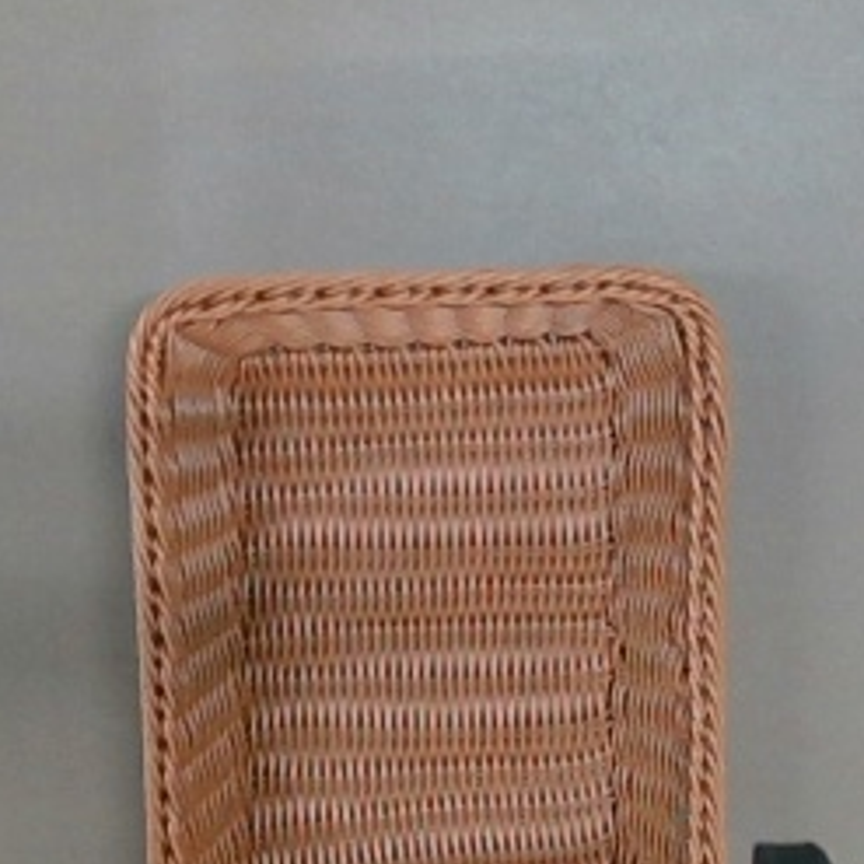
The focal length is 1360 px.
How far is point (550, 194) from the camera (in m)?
0.61
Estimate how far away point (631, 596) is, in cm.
61.3
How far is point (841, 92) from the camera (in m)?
0.61
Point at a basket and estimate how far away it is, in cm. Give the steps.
Position in the image: (432, 494)
Opposite edges: (145, 672), (718, 661)
Size in pixels = sqrt((718 - 145)^2 + (672 - 661)^2) = 573 px
True size: about 24.2 cm
Distance from the camera = focal length * true size / size in pixels = 1360 * 24.2 / 573 = 57.4 cm
